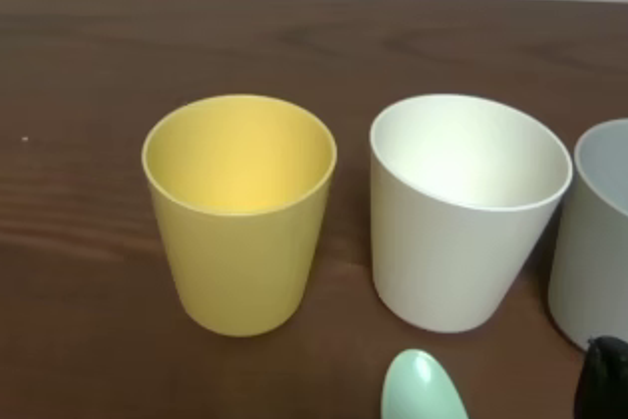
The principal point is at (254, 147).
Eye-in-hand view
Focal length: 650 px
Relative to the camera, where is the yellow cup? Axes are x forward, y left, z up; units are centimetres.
29.3, 0.7, -0.1
